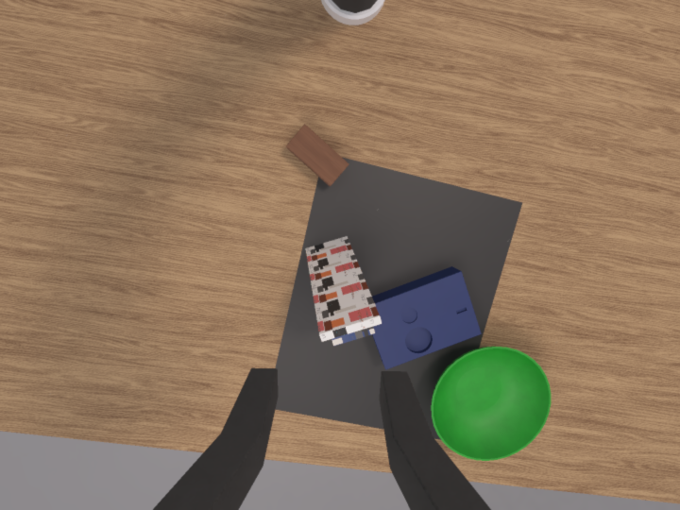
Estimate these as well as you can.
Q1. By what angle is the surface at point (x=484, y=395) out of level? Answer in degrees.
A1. About 0 deg

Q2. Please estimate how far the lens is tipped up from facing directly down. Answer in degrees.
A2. About 9 deg

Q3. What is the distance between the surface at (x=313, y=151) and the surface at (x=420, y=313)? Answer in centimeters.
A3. About 26.7 centimeters

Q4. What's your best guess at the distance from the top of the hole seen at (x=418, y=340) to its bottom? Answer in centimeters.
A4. About 0.8 centimeters

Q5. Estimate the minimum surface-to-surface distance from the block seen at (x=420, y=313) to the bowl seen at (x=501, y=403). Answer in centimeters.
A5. About 1.7 centimeters

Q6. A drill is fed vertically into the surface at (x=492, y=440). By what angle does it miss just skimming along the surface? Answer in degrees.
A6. About 39 deg

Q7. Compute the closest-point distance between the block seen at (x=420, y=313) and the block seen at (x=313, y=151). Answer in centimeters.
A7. About 17.3 centimeters

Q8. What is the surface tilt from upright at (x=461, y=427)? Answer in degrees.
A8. About 51 deg

